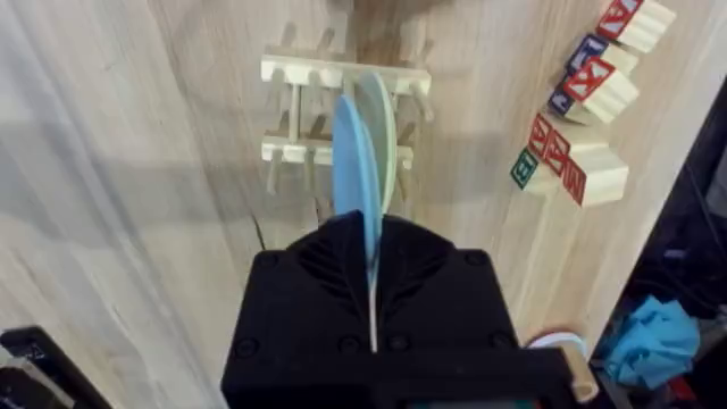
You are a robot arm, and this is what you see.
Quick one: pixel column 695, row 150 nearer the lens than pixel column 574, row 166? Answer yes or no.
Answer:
No.
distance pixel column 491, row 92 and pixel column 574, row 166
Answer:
8.9 centimeters.
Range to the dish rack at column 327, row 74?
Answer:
30.5 centimeters.
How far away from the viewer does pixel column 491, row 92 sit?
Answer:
34.2 centimeters.
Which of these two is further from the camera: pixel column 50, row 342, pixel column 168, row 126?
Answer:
Pixel column 50, row 342.
